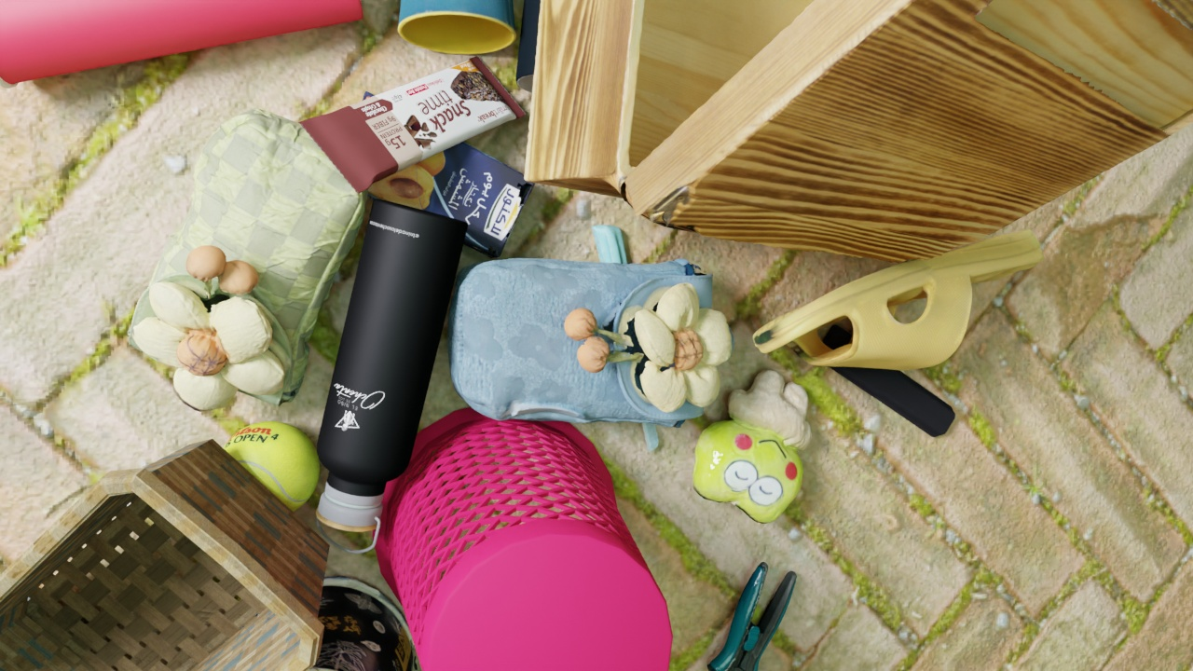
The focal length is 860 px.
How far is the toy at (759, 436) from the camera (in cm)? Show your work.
Edges: (762, 370), (761, 523)
Physical span across the view ≈ 11.9 cm
Span in the image = √((762 − 761)² + (523 − 370)²) = 153 px
Depth = focal length × physical span / span in the image = 860 × 11.9 / 153 = 66.9 cm
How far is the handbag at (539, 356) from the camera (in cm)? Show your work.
Edges: (452, 302), (711, 306)
Physical span across the view ≈ 17.6 cm
Span in the image = √((711 − 452)² + (306 − 302)²) = 259 px
Depth = focal length × physical span / span in the image = 860 × 17.6 / 259 = 58.4 cm
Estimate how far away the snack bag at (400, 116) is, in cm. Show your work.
Edges: (328, 158), (497, 78)
Physical span across the view ≈ 12.2 cm
Span in the image = √((497 − 328)² + (158 − 78)²) = 187 px
Depth = focal length × physical span / span in the image = 860 × 12.2 / 187 = 56.1 cm
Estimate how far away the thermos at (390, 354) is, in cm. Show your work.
Edges: (428, 213), (350, 552)
Physical span across the view ≈ 22.6 cm
Span in the image = √((428 − 350)² + (552 − 213)²) = 348 px
Depth = focal length × physical span / span in the image = 860 × 22.6 / 348 = 55.9 cm
